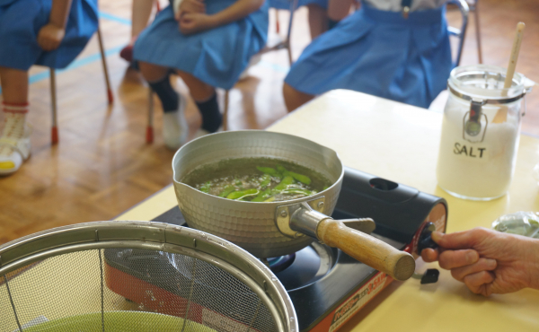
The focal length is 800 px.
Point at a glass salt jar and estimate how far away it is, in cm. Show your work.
Pixel: (480, 133)
Opposite edges: (471, 197), (490, 66)
Apparent size = sqrt((490 - 471)**2 + (197 - 66)**2) = 132 px
Actual size ~ 18.1 cm
Depth = focal length * actual size / apparent size = 800 * 18.1 / 132 = 109.7 cm
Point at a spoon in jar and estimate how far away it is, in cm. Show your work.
Pixel: (510, 73)
Opposite edges: (499, 122), (521, 21)
Apparent size = sqrt((521 - 499)**2 + (122 - 21)**2) = 103 px
Actual size ~ 13.7 cm
Depth = focal length * actual size / apparent size = 800 * 13.7 / 103 = 106.4 cm
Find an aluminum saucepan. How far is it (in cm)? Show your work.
Pixel: (282, 214)
Opposite edges: (172, 159), (413, 259)
Apparent size = sqrt((413 - 172)**2 + (259 - 159)**2) = 261 px
Actual size ~ 28.2 cm
Depth = focal length * actual size / apparent size = 800 * 28.2 / 261 = 86.4 cm
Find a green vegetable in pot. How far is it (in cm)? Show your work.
Pixel: (242, 194)
Opposite edges: (226, 196), (260, 191)
Apparent size = sqrt((260 - 226)**2 + (196 - 191)**2) = 34 px
Actual size ~ 3.9 cm
Depth = focal length * actual size / apparent size = 800 * 3.9 / 34 = 91.8 cm
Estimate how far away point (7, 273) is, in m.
0.792
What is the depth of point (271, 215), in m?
0.852
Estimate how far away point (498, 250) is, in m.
0.981
